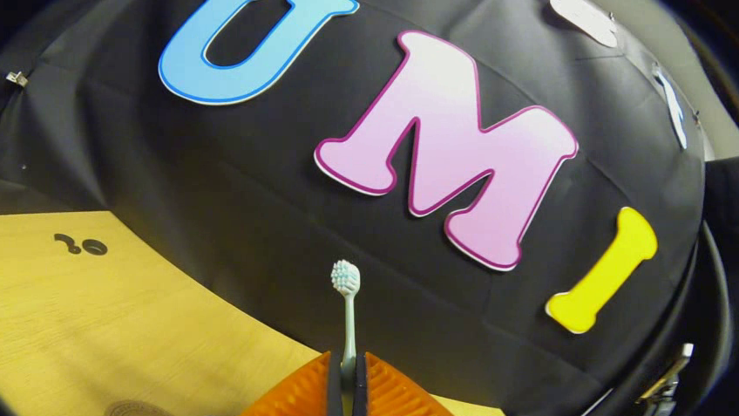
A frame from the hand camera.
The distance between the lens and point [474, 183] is 382 mm.
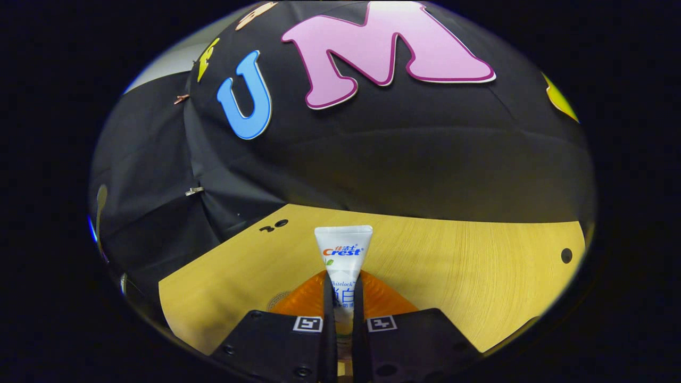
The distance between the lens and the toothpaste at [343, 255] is 123 mm.
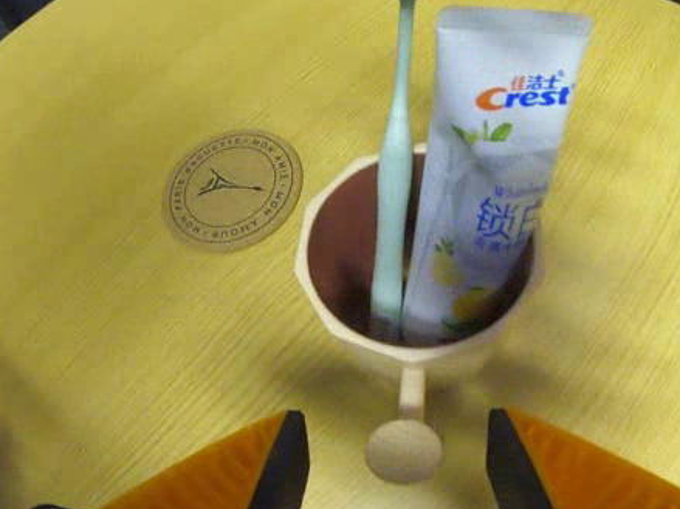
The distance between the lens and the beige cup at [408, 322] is 169 mm.
